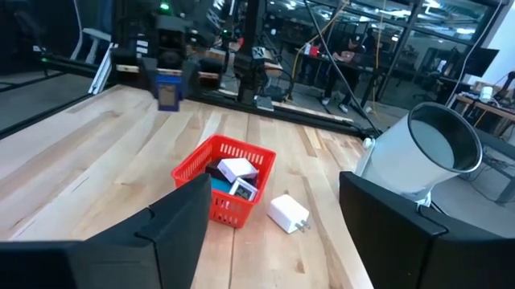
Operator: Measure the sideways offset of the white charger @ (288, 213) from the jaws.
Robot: 3.3 centimeters right.
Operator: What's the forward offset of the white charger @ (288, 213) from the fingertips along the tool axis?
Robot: 20.0 centimeters.
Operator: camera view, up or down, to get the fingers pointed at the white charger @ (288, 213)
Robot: Down.
